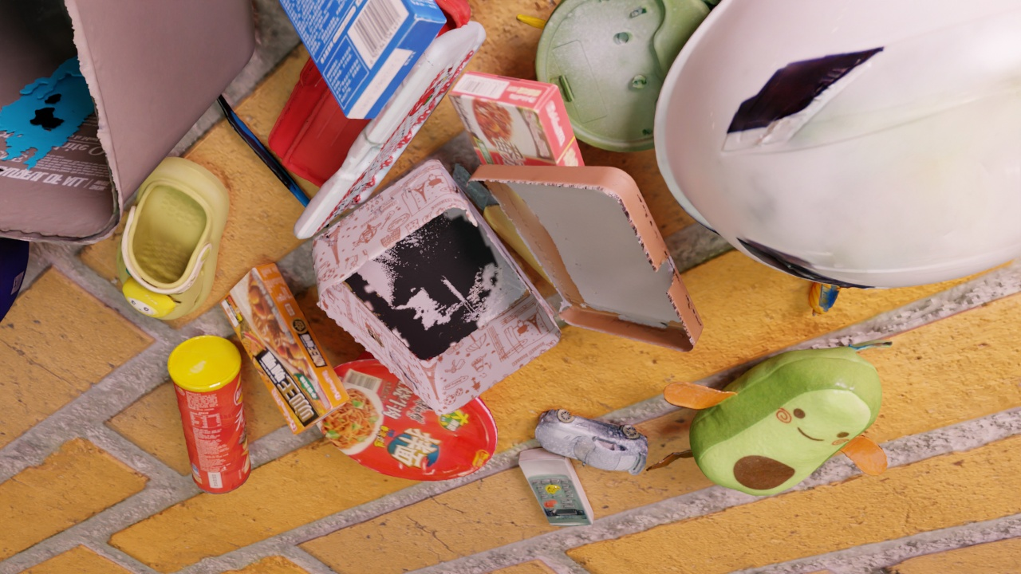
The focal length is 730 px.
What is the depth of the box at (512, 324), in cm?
56.2
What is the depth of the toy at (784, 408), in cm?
67.0
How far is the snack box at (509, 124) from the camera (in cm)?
52.5
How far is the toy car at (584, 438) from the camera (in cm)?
77.3
